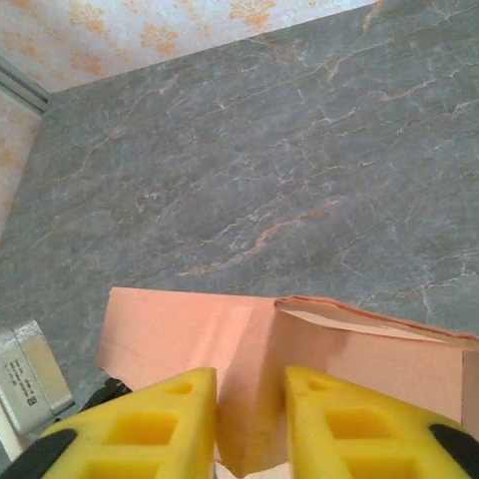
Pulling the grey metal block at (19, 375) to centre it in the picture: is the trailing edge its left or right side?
left
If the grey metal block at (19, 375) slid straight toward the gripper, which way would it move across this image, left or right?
right
